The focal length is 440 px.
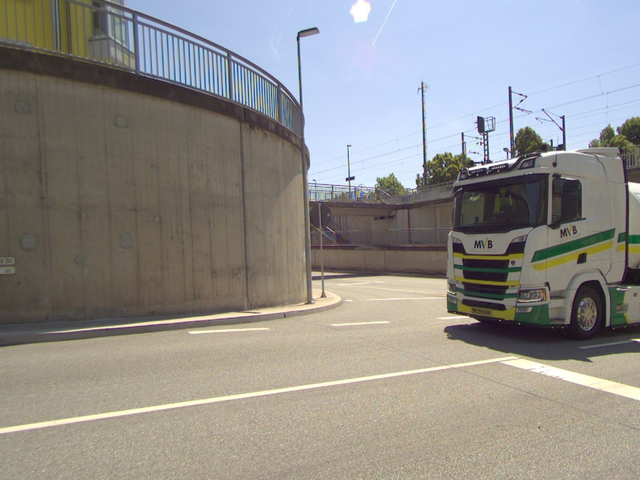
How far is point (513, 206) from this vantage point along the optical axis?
10.4m

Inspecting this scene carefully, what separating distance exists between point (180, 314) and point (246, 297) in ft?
6.56

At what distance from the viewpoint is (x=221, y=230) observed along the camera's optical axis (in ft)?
34.7

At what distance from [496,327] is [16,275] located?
9176 mm

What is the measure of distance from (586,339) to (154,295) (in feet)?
27.7

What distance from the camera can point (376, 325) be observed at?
9.70 metres

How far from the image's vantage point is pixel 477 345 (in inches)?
296

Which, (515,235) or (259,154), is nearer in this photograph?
(515,235)

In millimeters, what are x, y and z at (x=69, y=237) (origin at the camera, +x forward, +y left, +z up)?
(8259, 4536, 40)

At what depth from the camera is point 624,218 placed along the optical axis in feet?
28.7

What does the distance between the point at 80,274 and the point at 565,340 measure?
897cm

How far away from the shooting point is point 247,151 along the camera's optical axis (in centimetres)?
1152

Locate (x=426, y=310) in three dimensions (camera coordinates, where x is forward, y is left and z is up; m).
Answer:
(12.43, -3.03, -1.92)

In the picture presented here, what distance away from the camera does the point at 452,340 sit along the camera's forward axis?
7909 mm

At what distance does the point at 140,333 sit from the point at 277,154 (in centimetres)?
677

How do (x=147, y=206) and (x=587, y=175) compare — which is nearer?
(x=587, y=175)

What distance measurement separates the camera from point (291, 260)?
538 inches

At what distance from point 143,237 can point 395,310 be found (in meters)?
7.00

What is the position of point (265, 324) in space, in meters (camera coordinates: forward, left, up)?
(9.75, 1.20, -1.78)

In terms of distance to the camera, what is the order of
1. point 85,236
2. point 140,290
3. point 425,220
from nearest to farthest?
point 85,236, point 140,290, point 425,220

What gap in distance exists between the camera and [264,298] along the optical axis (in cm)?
1186

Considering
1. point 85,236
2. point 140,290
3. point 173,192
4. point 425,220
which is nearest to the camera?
point 85,236
